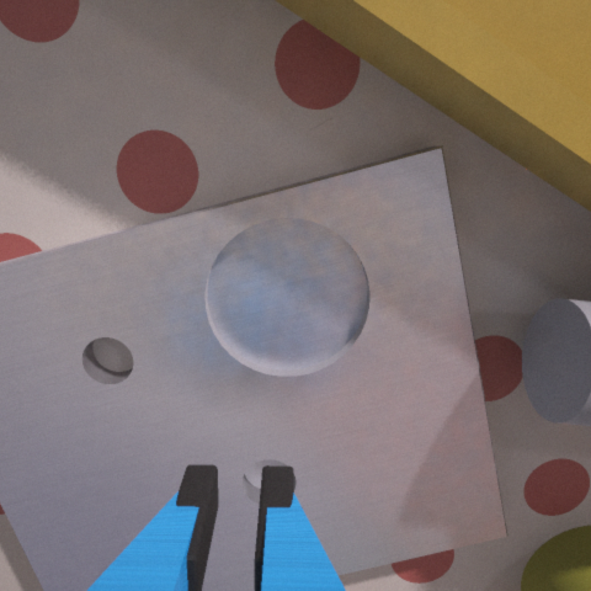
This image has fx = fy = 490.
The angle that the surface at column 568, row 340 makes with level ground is 90°.
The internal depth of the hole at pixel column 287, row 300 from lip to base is 0.4 cm.
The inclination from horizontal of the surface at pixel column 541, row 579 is 90°.
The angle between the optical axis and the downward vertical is 16°.
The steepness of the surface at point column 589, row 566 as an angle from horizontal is 90°.
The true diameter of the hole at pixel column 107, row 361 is 1.4 cm.
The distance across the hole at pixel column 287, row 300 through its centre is 4.3 cm.
